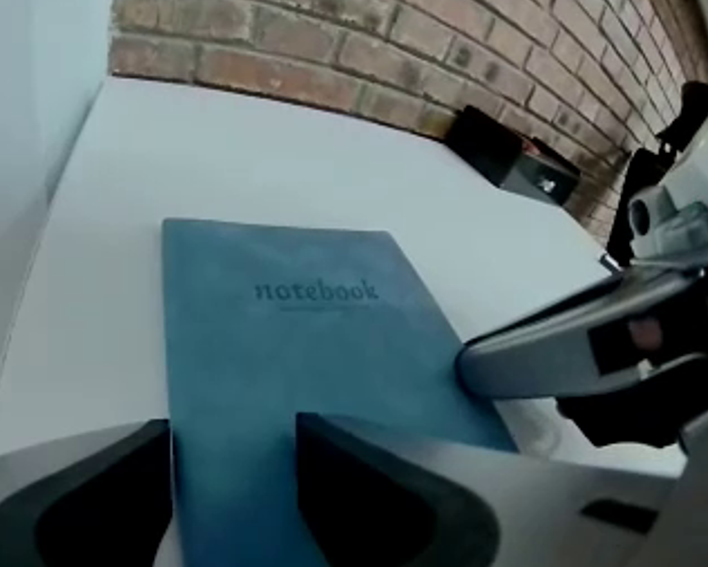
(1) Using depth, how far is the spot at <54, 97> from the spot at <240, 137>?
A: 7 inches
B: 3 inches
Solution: A
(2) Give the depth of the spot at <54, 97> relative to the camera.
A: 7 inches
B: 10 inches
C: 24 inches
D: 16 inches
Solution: A
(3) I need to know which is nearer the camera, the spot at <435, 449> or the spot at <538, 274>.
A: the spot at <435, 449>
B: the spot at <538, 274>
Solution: A
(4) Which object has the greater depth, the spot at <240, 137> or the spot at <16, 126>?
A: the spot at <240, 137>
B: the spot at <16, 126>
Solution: A
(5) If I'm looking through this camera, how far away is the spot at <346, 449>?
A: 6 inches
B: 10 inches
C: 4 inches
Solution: C
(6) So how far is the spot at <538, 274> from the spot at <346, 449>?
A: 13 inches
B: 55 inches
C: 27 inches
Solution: A
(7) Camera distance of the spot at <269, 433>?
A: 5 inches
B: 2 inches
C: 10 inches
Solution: A
